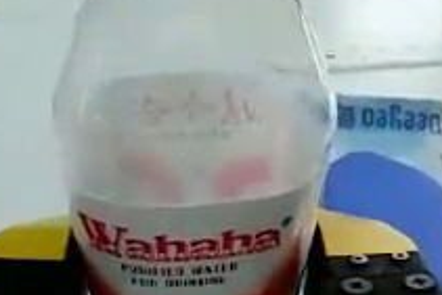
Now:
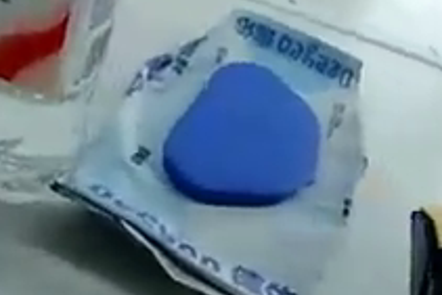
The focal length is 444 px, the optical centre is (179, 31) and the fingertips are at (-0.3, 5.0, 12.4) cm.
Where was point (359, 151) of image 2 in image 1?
out of view
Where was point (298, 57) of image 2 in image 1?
[385, 124]
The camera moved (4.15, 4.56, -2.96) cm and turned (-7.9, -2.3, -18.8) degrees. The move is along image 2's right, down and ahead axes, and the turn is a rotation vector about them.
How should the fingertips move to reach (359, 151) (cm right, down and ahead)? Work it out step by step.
Same point in image 1: out of view, so can't triangulate
Depth by eye ~ 22.7 cm
Right of the camera ~ 10.0 cm
Down from the camera ~ 6.7 cm
From the fingertips = (right, down, depth) - fingertips = (10.0, 6.7, 22.7) - (-0.3, 5.0, 12.4) = (10.3, 1.7, 10.3) cm
Would the fingertips close on that exact spot? no
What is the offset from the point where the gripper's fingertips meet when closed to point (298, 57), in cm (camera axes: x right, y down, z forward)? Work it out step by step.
Same point in image 1: (385, 124)
Lens distortion: too large to triangulate
Depth by eye ~ 29.4 cm
Right of the camera ~ 8.1 cm
Down from the camera ~ 1.8 cm
From the fingertips = (right, down, depth) - fingertips = (8.1, 1.8, 29.4) - (-0.3, 5.0, 12.4) = (8.4, -3.2, 17.0) cm
Would the fingertips close on that exact spot? no
